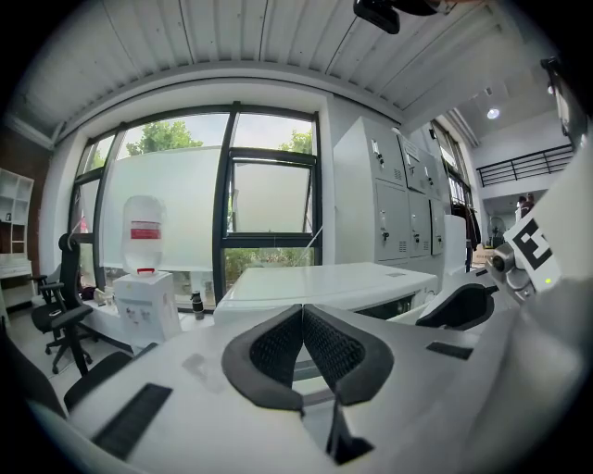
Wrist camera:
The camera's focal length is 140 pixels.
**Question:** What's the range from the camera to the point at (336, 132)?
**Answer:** 111.1 cm.

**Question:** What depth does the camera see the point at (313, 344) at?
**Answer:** 8.4 cm.

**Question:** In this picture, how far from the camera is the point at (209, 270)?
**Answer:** 115.4 cm.

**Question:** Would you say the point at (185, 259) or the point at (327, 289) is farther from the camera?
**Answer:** The point at (185, 259).

